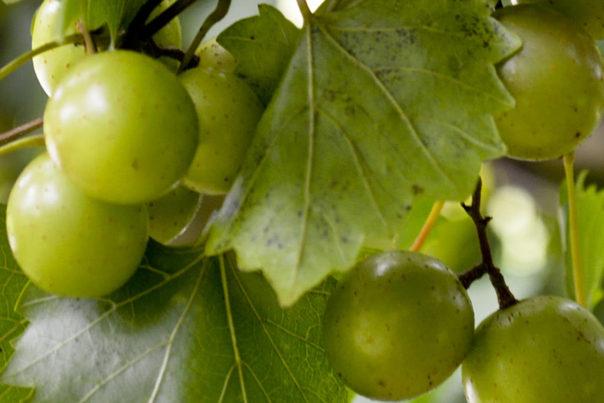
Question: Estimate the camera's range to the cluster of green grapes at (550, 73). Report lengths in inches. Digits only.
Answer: 10.9

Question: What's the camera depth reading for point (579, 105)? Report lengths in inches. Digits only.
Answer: 11.0

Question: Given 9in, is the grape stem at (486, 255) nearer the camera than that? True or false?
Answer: False.

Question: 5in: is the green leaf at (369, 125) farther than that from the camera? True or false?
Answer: True.

